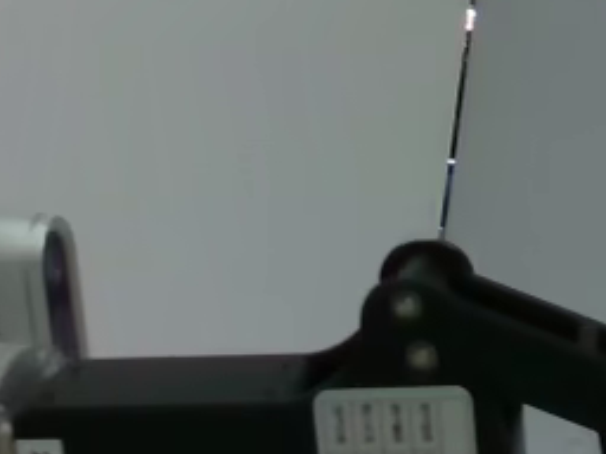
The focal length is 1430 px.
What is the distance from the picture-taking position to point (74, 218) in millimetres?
788

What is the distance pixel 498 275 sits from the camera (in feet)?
2.715

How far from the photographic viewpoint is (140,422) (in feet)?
0.782

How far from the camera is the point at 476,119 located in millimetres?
864

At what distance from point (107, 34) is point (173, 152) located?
0.246 ft

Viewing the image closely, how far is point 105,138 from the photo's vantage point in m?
0.793

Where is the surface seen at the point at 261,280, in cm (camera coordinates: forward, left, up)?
(83.8, 2.4, -3.1)

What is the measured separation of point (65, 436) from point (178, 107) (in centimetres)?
57.7

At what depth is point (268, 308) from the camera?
84.2cm

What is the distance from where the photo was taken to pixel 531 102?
2.682ft

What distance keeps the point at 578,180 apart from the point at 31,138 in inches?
11.59

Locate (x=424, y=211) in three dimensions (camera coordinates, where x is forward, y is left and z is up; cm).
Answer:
(88.2, -7.5, 0.9)

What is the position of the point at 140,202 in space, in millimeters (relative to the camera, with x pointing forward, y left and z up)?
(804, 89, 14)

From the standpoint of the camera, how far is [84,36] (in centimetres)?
78.4

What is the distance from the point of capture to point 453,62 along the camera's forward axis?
884mm
